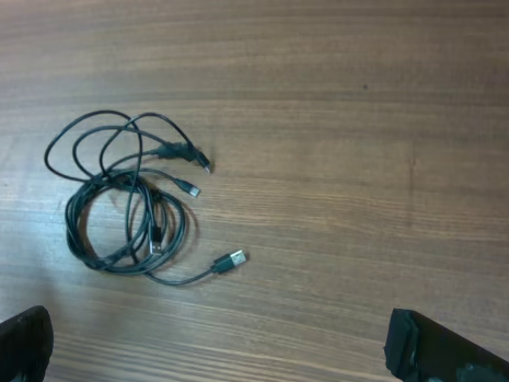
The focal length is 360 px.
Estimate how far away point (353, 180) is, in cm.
35.3
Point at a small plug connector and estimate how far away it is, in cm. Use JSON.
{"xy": [230, 261], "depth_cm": 34.1}
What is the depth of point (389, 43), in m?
0.41
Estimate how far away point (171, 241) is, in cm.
36.6
